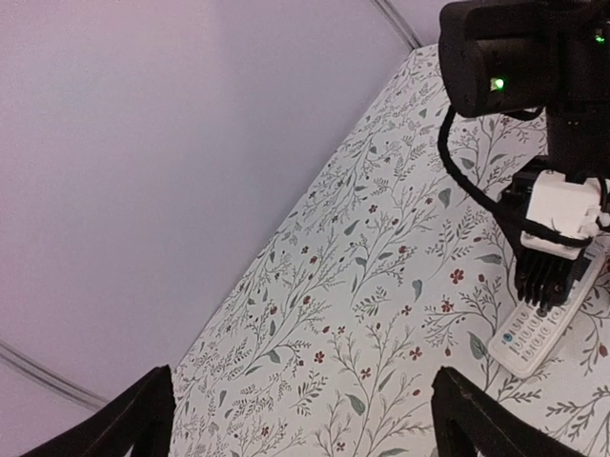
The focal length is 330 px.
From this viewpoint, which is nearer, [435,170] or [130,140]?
[435,170]

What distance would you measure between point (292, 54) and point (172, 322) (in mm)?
628

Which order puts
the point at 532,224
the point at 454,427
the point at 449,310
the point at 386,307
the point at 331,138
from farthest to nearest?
the point at 331,138 → the point at 386,307 → the point at 449,310 → the point at 532,224 → the point at 454,427

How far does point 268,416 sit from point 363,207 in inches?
13.61

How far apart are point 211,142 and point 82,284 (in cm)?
38.2

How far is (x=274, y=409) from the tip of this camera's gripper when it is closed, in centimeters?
35.3

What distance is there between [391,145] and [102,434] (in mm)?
577

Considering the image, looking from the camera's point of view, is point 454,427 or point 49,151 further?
point 49,151

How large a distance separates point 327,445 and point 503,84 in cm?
36.3

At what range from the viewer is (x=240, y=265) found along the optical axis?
2.223ft

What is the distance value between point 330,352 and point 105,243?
0.46 metres

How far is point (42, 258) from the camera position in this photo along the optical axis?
1.592 ft

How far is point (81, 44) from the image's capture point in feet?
1.46

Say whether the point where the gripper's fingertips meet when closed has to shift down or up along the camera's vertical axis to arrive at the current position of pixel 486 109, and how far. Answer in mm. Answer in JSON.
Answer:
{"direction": "up", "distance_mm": 115}

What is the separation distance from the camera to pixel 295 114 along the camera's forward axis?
67.1 centimetres

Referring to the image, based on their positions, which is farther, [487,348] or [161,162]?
[161,162]

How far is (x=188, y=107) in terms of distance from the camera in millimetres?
570

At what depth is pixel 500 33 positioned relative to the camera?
13.0cm

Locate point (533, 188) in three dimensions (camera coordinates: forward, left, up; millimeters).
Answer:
(180, -155, 24)

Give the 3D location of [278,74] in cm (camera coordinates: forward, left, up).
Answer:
(63.7, 5.0, 31.5)

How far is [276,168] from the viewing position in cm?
67.4

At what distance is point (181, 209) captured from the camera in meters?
0.60

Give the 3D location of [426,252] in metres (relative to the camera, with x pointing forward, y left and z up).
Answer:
(0.370, -0.148, -0.034)

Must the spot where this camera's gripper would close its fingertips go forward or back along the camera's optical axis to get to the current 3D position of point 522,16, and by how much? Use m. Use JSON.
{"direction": "forward", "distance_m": 0.029}

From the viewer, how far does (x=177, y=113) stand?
1.851 feet

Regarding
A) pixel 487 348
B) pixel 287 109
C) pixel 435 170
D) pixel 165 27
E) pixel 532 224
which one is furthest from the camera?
pixel 287 109

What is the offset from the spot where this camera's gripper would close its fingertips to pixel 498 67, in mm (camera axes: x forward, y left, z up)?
(41, -101, 134)
